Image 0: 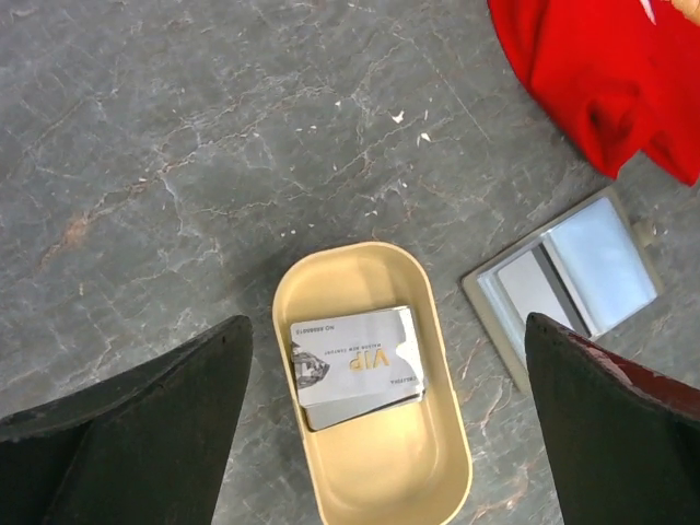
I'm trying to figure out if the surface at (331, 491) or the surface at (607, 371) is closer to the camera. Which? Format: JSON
{"result": "surface at (607, 371)"}

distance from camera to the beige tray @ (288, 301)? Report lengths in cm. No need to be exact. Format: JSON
{"result_cm": 33}

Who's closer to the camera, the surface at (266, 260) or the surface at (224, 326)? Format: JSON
{"result": "surface at (224, 326)"}

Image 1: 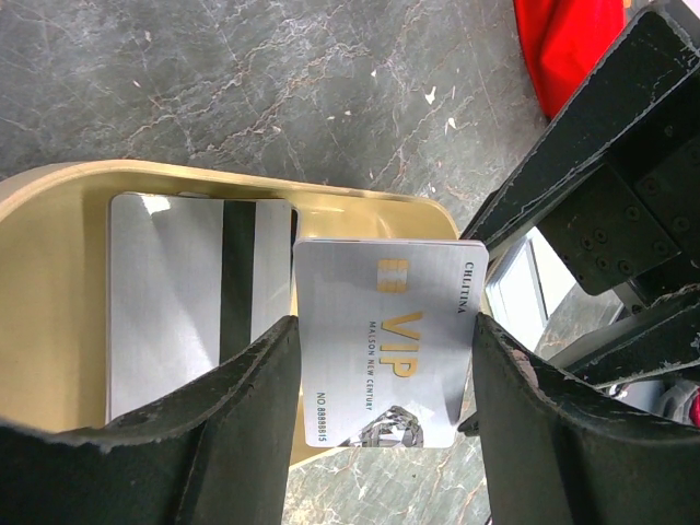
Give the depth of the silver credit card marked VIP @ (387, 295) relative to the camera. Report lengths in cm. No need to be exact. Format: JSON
{"result_cm": 14}

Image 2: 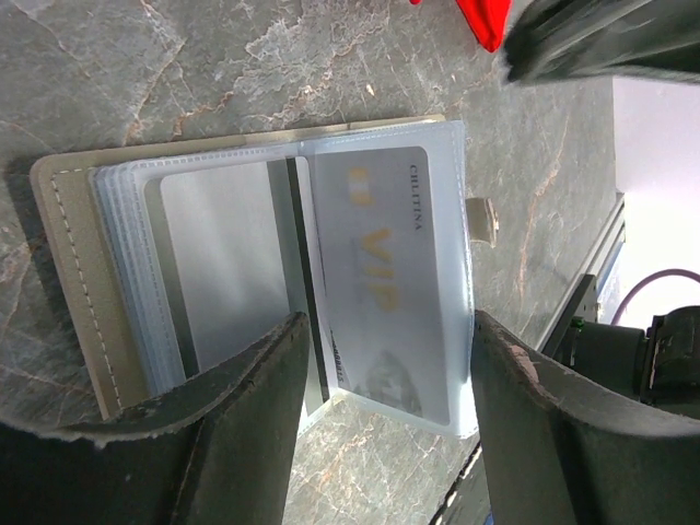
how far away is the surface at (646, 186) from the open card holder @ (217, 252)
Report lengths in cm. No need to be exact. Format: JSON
{"result_cm": 64}

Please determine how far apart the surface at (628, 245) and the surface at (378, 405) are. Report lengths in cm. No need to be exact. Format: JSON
{"result_cm": 63}

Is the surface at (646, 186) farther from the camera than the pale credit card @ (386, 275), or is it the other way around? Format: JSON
{"result": "surface at (646, 186)"}

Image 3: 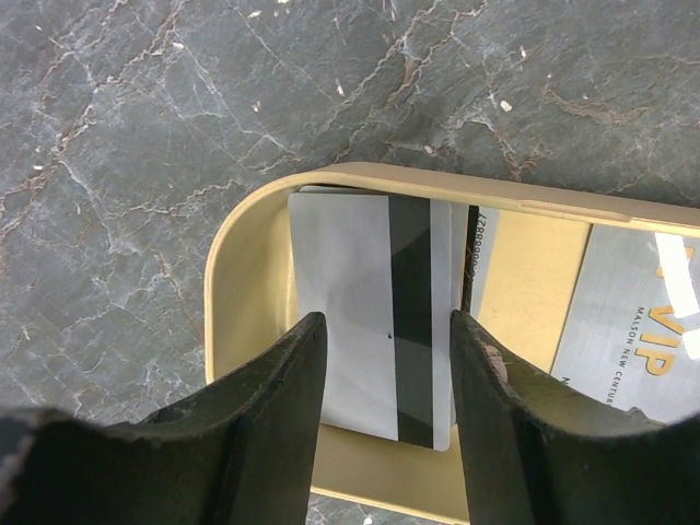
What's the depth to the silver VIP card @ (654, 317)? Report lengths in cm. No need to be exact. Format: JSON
{"result_cm": 14}

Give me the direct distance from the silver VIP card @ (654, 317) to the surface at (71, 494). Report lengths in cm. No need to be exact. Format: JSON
{"result_cm": 16}

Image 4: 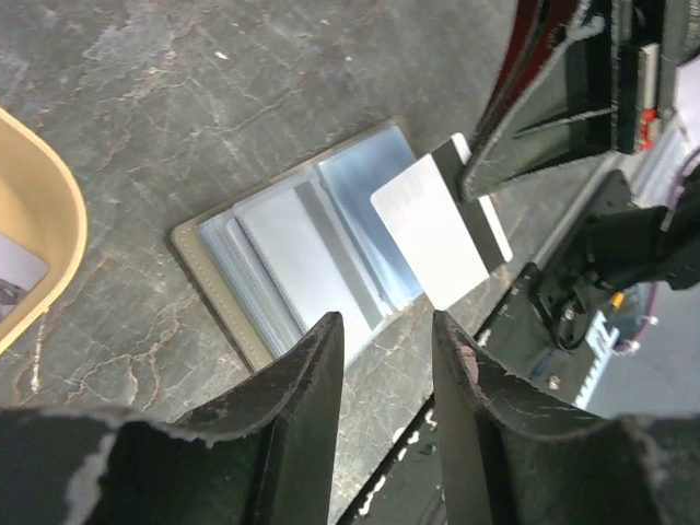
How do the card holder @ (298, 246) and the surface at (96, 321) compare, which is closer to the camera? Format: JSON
{"result": "surface at (96, 321)"}

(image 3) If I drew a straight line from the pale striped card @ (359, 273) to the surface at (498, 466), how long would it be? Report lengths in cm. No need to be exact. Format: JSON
{"result_cm": 8}

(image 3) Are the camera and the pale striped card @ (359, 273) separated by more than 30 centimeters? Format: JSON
{"result": false}

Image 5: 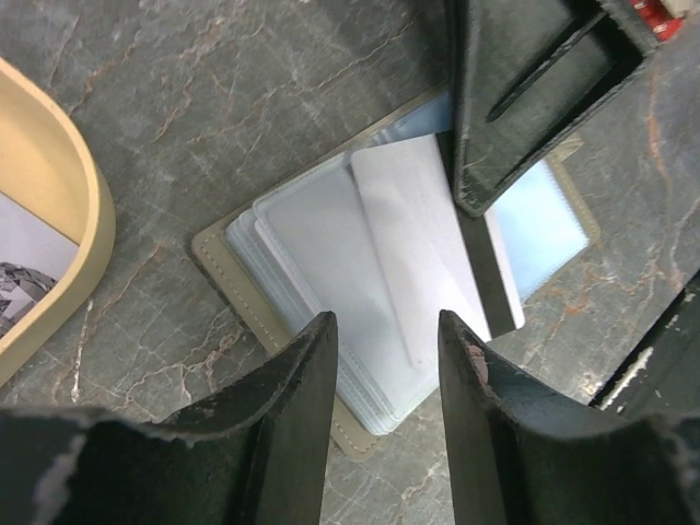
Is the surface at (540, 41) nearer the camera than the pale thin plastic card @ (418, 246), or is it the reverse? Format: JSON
{"result": "surface at (540, 41)"}

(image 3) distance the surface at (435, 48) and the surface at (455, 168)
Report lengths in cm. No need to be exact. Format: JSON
{"result_cm": 4}

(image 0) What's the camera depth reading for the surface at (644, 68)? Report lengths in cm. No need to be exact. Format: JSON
{"result_cm": 40}

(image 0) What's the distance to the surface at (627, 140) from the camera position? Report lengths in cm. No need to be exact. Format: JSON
{"result_cm": 33}

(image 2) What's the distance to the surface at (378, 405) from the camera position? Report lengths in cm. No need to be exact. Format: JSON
{"result_cm": 16}

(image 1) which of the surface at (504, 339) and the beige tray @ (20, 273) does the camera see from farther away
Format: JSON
{"result": "beige tray @ (20, 273)"}

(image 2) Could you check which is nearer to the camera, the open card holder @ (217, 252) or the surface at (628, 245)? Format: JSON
{"result": "open card holder @ (217, 252)"}

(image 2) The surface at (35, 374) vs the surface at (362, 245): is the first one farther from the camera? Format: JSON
{"result": false}

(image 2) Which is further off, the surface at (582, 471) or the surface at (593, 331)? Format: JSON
{"result": "surface at (593, 331)"}

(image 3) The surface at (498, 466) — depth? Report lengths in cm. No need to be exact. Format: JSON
{"result_cm": 8}

